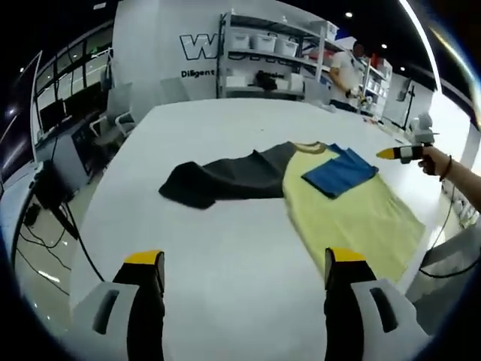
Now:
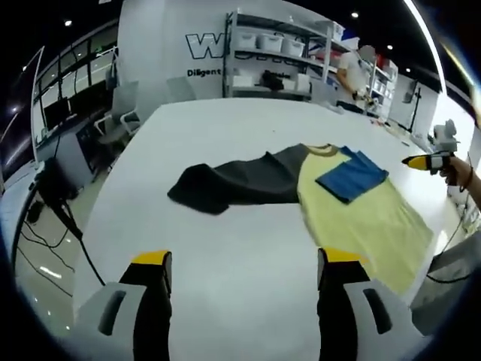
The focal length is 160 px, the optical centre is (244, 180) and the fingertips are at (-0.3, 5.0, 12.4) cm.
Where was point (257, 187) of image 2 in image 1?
[243, 183]
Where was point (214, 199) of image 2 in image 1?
[202, 195]
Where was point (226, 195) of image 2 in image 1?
[213, 192]
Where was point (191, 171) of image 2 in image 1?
[180, 168]
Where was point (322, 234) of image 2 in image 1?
[306, 228]
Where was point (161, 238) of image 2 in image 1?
[153, 233]
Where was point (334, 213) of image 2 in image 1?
[319, 207]
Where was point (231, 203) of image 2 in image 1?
[218, 198]
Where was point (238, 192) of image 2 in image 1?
[225, 188]
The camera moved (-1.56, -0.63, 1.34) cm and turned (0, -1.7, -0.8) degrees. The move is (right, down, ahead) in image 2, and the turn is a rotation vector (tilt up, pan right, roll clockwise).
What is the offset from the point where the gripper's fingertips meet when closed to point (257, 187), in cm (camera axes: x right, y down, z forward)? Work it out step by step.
In image 1: (243, 183)
Lens distortion: small
With the camera's turn undone = (243, 183) rotated by (0, 1.7, 0.8) degrees = (248, 183)
Disparity in x = 248 - 257 = -9 px, too small to triangulate
Depth ≈ 26.7 cm
Right of the camera = (x - centre x) × depth / focal length = (257 - 244) × 26.7 / 160 = 2.2 cm
Down from the camera = (y - centre y) × depth / focal length = (187 - 180) × 26.7 / 160 = 1.2 cm
Offset = (right, down, depth) - fingertips = (2.2, 1.2, 26.7) - (-0.3, 5.0, 12.4) = (2.5, -3.8, 14.3) cm
Would the fingertips close on that exact spot? no
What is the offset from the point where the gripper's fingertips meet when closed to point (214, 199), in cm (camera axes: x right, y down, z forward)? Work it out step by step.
In image 1: (202, 195)
Lens distortion: small
With the camera's turn undone = (202, 195) rotated by (0, 1.7, 0.8) degrees = (207, 194)
Disparity in x = 207 - 214 = -7 px, too small to triangulate
Depth ≈ 25.1 cm
Right of the camera = (x - centre x) × depth / focal length = (214 - 244) × 25.1 / 160 = -4.7 cm
Down from the camera = (y - centre y) × depth / focal length = (199 - 180) × 25.1 / 160 = 3.0 cm
Offset = (right, down, depth) - fingertips = (-4.7, 3.0, 25.1) - (-0.3, 5.0, 12.4) = (-4.4, -2.0, 12.7) cm
Would the fingertips close on that exact spot? no
